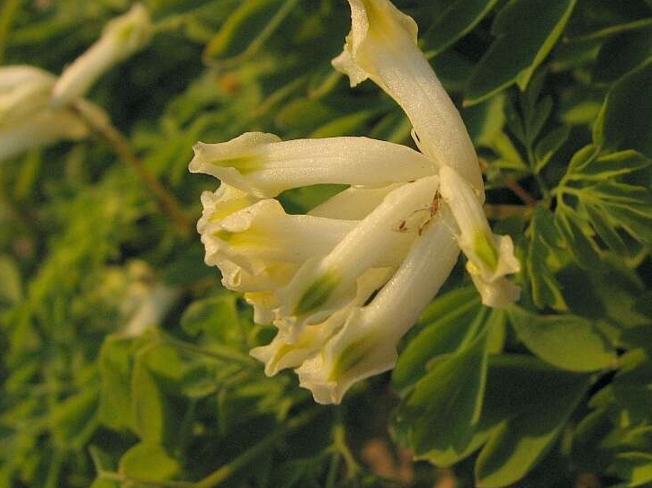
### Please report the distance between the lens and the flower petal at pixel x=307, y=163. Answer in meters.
Estimated at 0.076 m.

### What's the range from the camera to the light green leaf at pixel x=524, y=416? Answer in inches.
Around 3.5 in.

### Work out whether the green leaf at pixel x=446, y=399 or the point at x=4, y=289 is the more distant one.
That's the point at x=4, y=289.

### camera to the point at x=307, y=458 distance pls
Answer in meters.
It's 0.098 m away.

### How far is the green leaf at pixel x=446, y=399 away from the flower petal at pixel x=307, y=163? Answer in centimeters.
Close to 2.1 cm.

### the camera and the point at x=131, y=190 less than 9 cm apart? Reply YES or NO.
NO.

